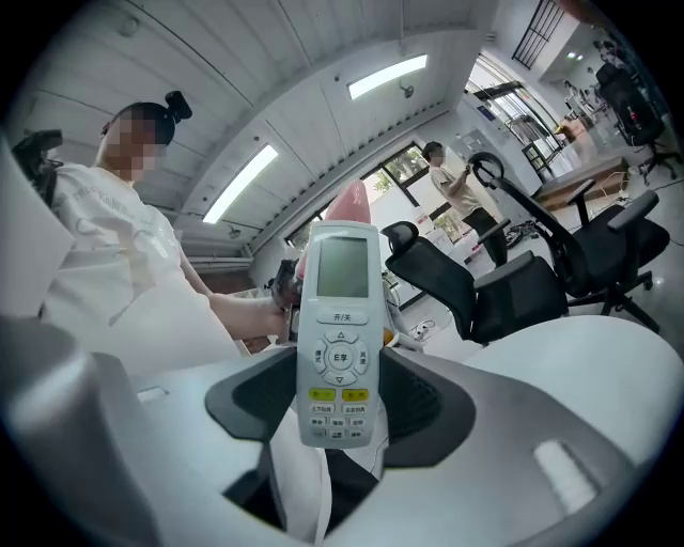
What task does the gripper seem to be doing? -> It seems to be gripping and holding up a white remote control.
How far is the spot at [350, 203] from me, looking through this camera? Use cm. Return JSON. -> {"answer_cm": 13.1}
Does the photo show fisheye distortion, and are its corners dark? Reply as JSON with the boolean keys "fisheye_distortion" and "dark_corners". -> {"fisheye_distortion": true, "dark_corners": true}
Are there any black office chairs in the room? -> Yes, there are black office chairs on the right side of the photo.
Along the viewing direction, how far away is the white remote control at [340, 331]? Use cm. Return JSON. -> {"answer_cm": 9.0}
